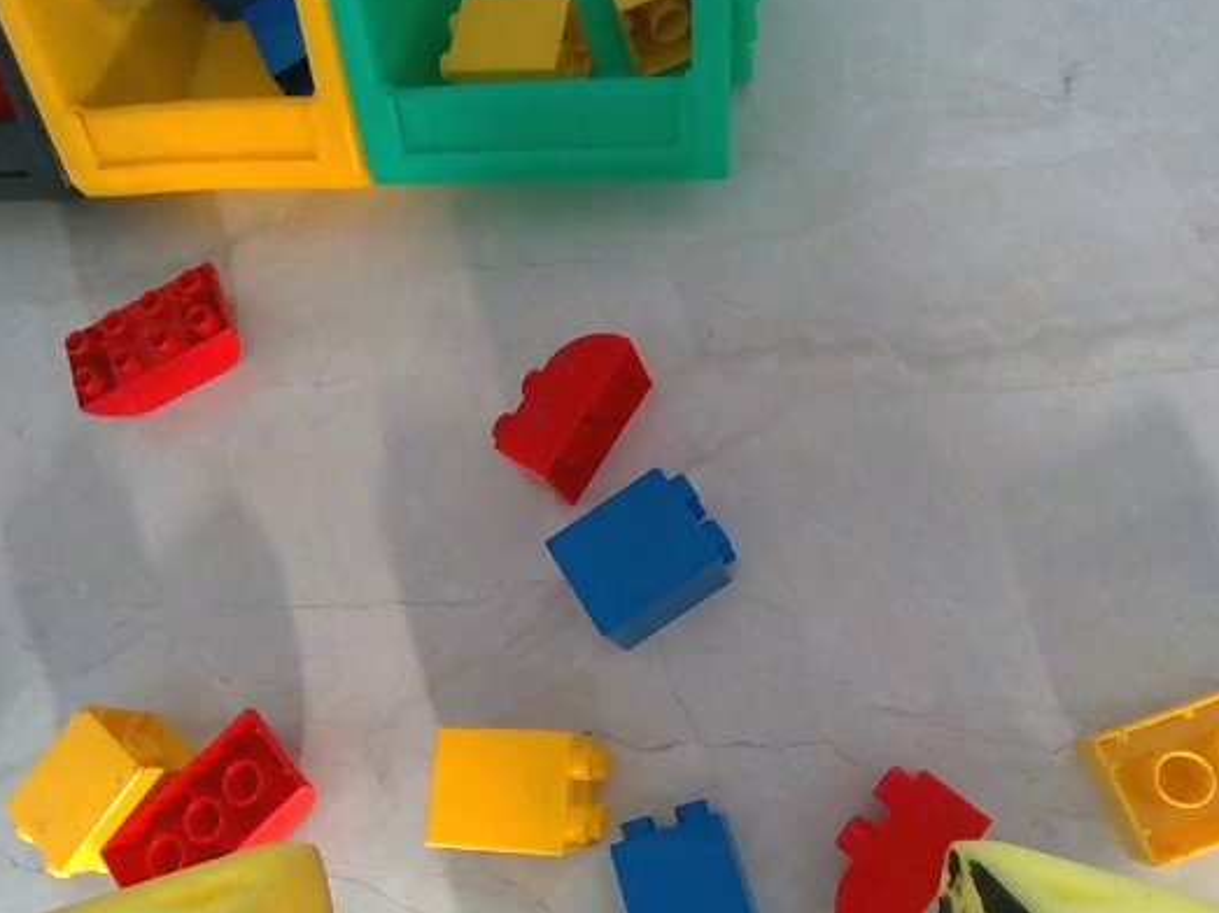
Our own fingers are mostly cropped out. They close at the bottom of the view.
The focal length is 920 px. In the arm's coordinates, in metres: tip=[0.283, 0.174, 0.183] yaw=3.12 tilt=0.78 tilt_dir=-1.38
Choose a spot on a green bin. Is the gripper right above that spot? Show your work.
Green bin: pixel (534, 136)
Where the gripper would land: (758, 848)
Error right in the picture ≈ -0.055 m
Error up in the picture ≈ 0.212 m
Picture right, in the arm's axes = (cos(yaw), sin(yaw)) = (cos(3.12), sin(3.12)) = (-1.000, 0.022)
Picture up, in the arm's axes = (-sin(yaw), cos(yaw)) = (-0.022, -1.000)
Move = error right · picture right + error up · picture up = -0.055 · (-1.000, 0.022) + 0.212 · (-0.022, -1.000) = (0.050, -0.213) m
New position = tip + move = (0.283, 0.174) + (0.050, -0.213) = (0.333, -0.039) m
Length of the move = √(0.050² + (-0.213)²) = 0.219 m
Lined up (within 0.02 m)? 0.219 ≥ 0.02, so no
